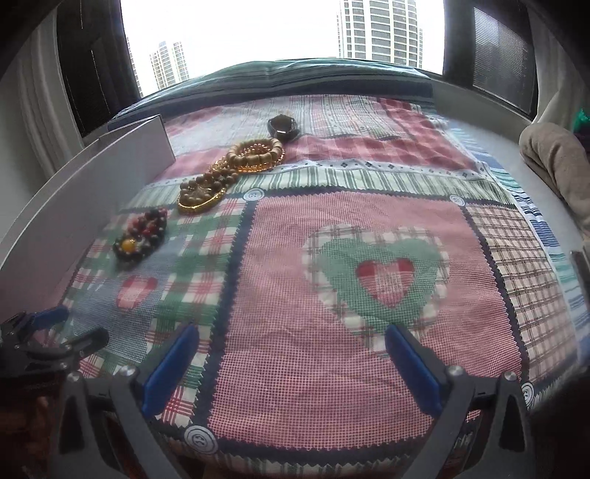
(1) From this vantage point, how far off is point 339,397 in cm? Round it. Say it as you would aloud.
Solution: Eleven centimetres.
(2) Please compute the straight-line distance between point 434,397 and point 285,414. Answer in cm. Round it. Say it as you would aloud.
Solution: Nine centimetres.
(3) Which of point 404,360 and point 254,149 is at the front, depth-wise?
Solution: Point 404,360.
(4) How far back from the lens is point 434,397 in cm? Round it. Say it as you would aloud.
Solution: Six centimetres.
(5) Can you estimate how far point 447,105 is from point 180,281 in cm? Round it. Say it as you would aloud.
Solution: Eighty-three centimetres.
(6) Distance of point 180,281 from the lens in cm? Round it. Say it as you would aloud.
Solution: Eighteen centimetres.
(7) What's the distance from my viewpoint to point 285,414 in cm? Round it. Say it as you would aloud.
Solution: Eleven centimetres.
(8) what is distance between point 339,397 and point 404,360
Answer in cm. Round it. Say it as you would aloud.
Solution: Five centimetres.
